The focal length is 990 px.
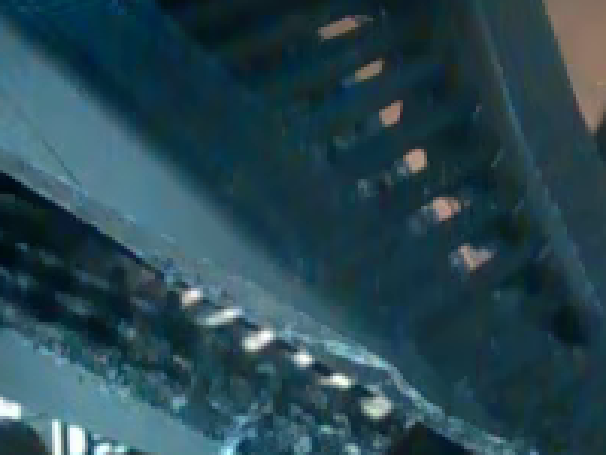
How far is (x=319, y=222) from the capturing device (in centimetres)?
7.7

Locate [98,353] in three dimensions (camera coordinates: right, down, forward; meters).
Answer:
(-0.022, 0.013, 0.104)

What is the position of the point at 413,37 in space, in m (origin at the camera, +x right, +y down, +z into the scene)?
(0.010, -0.017, 0.091)

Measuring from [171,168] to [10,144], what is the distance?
15 mm

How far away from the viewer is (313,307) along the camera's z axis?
7.6 cm

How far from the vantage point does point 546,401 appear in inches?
3.09

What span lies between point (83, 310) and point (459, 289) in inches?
1.79

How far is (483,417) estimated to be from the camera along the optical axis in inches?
3.00

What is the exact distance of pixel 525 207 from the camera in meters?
0.087

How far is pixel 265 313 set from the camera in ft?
0.261

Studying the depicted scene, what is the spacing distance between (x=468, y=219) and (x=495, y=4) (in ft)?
0.074

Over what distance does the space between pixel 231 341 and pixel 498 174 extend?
0.036 meters

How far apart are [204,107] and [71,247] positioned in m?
0.042

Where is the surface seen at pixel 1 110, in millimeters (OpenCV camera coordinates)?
(-23, -9, 77)

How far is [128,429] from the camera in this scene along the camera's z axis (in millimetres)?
105

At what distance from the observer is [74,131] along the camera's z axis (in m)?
0.075

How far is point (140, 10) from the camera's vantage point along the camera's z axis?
0.076 meters

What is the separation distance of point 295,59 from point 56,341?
1.62 inches
